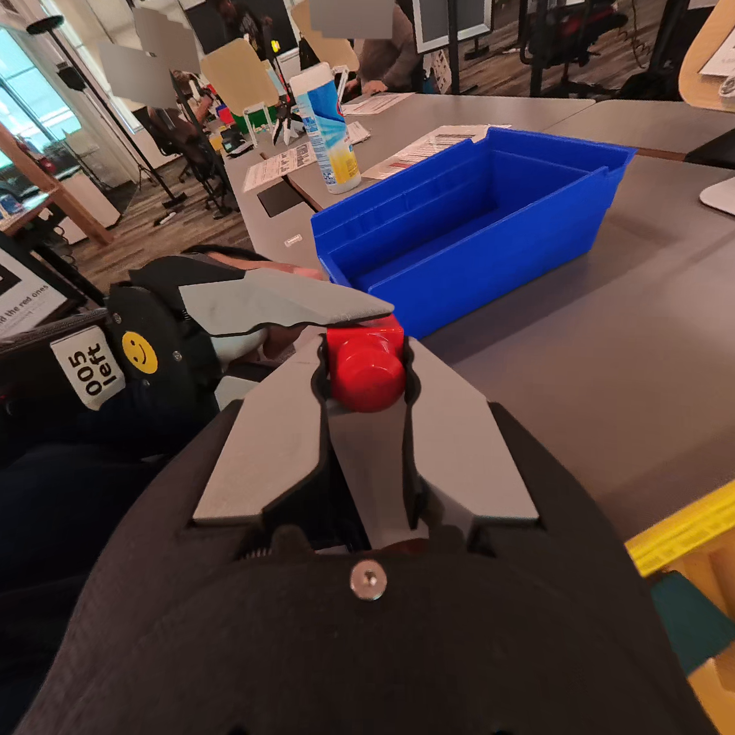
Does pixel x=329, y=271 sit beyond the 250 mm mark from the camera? yes
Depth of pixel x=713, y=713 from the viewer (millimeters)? approx. 145 mm
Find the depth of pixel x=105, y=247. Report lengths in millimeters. approx. 4167 mm
